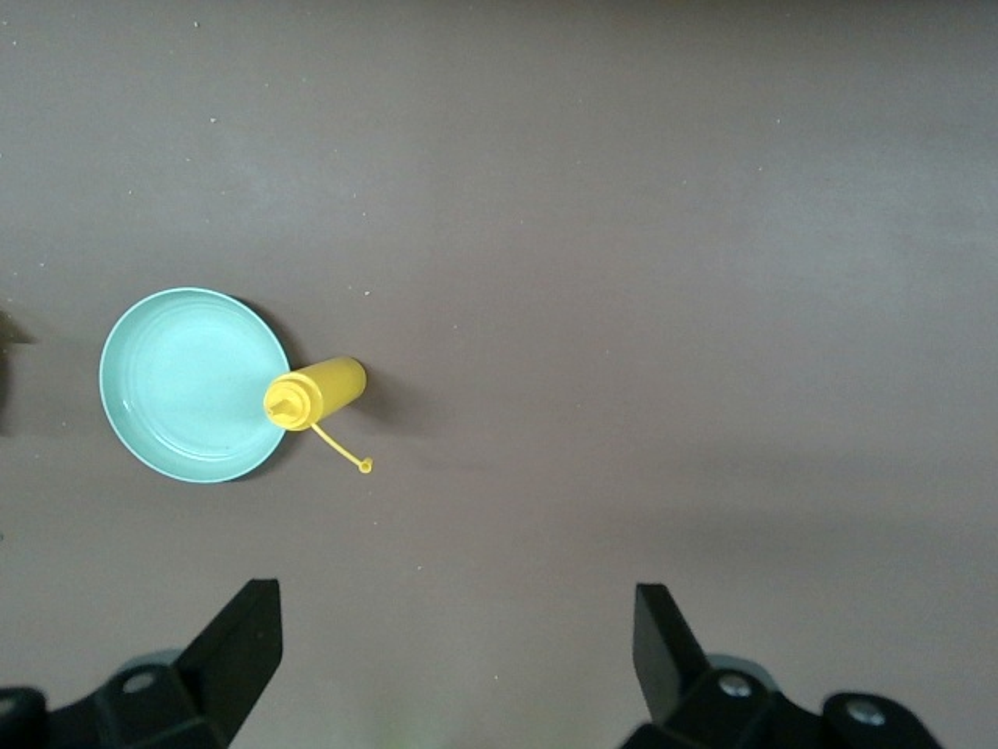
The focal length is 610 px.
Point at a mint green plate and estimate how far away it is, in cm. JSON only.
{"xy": [192, 359], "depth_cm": 61.7}
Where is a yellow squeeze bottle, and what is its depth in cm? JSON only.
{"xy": [303, 397], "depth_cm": 46.8}
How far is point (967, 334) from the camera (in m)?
0.584
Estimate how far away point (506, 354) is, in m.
0.606
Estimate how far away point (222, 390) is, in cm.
62.0
